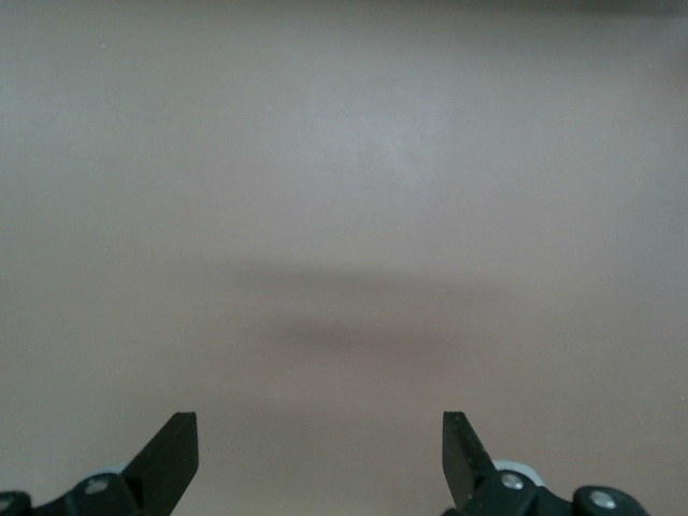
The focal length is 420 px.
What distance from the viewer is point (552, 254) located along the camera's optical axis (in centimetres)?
59.3

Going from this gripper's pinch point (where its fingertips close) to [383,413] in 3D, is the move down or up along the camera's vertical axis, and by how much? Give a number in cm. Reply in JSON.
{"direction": "down", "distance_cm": 17.3}

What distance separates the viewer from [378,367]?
25.13 inches

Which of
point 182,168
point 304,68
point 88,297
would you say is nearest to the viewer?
point 304,68

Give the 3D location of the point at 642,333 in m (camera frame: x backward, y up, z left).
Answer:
(-0.603, -0.104, -0.431)

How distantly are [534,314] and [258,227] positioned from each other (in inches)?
16.79

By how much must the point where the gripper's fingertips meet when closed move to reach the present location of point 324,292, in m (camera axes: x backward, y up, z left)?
(-0.461, 0.017, 0.024)

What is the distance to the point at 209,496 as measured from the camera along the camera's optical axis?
27.32 inches

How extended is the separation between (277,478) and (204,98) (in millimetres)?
603

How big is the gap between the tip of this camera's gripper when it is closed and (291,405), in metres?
0.526

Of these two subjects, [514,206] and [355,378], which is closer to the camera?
[514,206]

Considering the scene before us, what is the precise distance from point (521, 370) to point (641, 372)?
17.4cm

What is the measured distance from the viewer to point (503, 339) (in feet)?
2.029

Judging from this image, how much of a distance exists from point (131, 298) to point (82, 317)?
0.300 ft

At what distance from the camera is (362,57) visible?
566 millimetres

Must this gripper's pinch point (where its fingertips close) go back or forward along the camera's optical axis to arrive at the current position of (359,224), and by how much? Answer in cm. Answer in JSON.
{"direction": "forward", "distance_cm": 44.1}

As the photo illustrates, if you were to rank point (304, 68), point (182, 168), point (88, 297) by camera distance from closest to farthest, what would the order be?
point (304, 68)
point (182, 168)
point (88, 297)

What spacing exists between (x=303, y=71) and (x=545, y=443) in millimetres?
661

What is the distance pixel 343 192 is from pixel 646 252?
437 mm

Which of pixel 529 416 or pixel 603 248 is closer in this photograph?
pixel 603 248

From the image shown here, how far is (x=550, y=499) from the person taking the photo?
0.340 ft

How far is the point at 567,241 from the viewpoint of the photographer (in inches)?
23.18

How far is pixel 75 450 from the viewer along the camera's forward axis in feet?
2.295

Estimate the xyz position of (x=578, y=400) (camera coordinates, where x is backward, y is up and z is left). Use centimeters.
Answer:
(-62.6, -20.9, -35.1)

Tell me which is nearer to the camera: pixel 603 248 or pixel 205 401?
pixel 603 248

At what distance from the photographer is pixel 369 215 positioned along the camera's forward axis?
0.602 metres

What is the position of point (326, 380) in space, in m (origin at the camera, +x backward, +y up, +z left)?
(-0.647, -0.182, 0.033)
